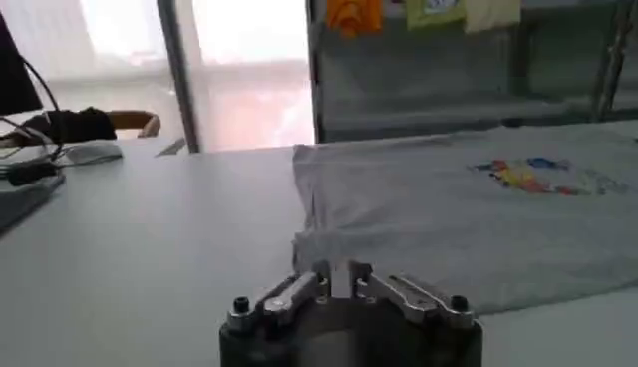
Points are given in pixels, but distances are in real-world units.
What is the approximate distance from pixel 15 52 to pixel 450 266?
3.386 feet

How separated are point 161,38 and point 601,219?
1866mm

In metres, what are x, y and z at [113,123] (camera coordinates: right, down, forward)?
(-1.037, -0.323, 1.637)

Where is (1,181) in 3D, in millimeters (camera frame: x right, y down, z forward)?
(-572, -12, 587)

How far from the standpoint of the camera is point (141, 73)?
1707 mm

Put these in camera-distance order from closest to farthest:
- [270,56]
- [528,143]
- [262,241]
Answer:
1. [262,241]
2. [528,143]
3. [270,56]

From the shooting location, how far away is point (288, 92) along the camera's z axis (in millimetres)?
1703

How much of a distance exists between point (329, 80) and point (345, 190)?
115.6cm

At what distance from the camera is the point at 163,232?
1.235ft

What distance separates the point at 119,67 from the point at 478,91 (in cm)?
179.5

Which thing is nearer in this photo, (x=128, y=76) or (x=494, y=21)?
(x=494, y=21)

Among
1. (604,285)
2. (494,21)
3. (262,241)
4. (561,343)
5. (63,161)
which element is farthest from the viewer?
(494,21)

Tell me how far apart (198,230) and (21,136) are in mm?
1487

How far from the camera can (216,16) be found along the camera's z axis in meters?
1.587

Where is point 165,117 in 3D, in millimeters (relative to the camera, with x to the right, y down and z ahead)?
(-844, -386, 1794)

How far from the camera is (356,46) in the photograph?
4.724 ft

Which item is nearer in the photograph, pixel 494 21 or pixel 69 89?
pixel 494 21

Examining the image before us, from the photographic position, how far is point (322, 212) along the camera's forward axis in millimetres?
388

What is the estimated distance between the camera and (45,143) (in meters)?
1.359

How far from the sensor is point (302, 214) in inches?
15.40

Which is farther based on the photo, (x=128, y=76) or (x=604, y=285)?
(x=128, y=76)

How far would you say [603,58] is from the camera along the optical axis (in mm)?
1052

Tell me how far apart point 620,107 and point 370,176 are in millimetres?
1284
